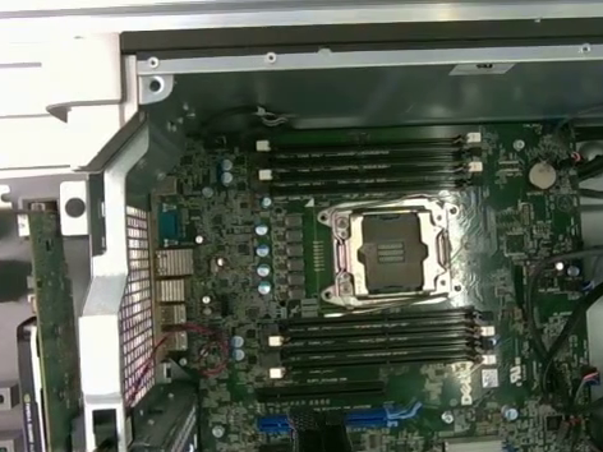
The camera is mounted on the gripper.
Relative to the camera, the spot at pixel (194,328) sits at a depth of 13.8 inches.
The range from the camera to the CPU socket located at (404,252) is 14.2 inches.
From the look of it, the motherboard located at (501,249) is 14.4 inches from the camera.
The nearer to the camera, of the spot at pixel (123,194) and the spot at pixel (10,316), is the spot at pixel (123,194).
The distance from the camera to the spot at pixel (143,321) is 11.8 inches.
Between the spot at pixel (240,63) and the spot at pixel (348,270), the one that lies farther from the camera is the spot at pixel (348,270).
The z-distance from the camera to the spot at pixel (63,432) is 12.2 inches.
